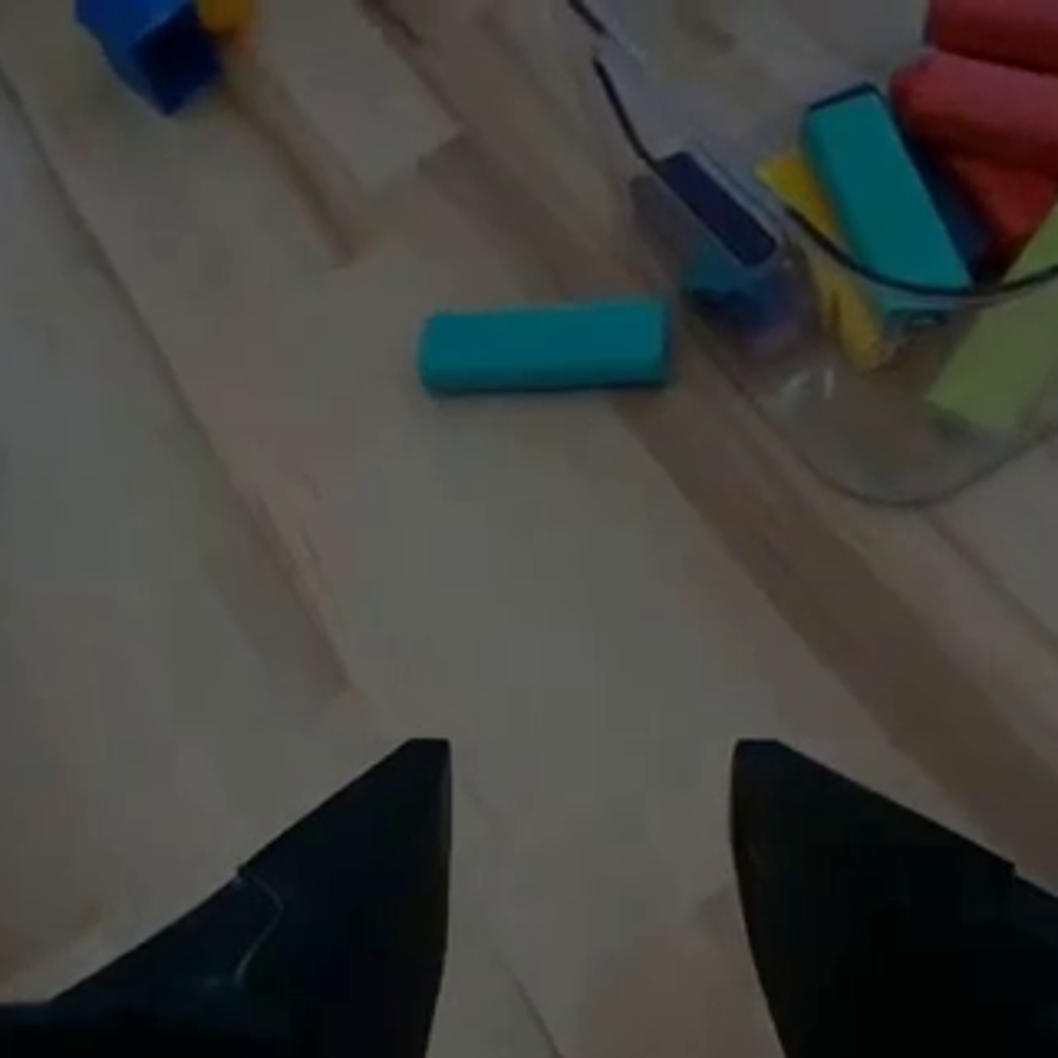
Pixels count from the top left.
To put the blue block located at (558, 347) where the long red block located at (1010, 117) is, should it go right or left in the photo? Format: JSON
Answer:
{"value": "right"}
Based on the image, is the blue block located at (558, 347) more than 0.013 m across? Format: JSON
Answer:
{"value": true}
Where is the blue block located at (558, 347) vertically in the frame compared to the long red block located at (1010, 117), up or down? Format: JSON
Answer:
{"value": "down"}
